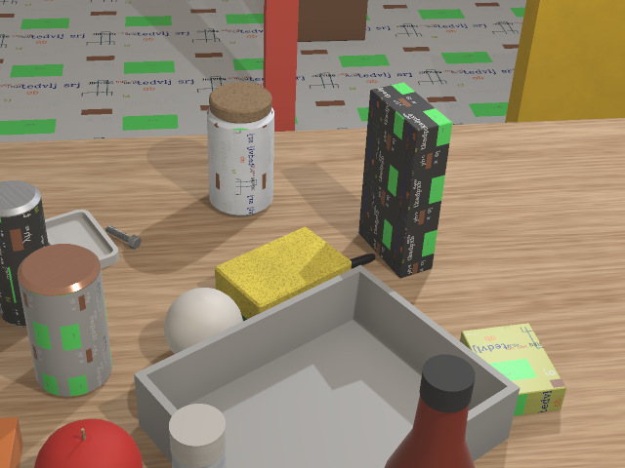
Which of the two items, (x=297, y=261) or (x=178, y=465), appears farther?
(x=297, y=261)

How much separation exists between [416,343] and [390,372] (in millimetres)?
36

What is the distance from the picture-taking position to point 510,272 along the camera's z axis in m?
1.01

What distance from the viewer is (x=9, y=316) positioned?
906mm

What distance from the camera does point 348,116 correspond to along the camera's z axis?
2858 mm

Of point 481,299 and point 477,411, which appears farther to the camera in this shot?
point 481,299

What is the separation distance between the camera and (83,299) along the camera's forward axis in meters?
0.79

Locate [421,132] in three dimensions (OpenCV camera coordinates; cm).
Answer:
(9.9, -9.3, 89.3)

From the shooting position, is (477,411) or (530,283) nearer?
(477,411)

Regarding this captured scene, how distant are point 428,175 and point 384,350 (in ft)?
0.56

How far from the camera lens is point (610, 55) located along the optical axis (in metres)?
2.04

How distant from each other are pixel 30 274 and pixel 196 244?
10.36 inches

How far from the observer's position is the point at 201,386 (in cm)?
84.1

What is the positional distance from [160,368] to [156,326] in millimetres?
132

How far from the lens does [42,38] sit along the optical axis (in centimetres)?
319.1

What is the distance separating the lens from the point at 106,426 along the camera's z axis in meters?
0.73

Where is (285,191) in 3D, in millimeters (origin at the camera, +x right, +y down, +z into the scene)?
(-30, -48, 1112)
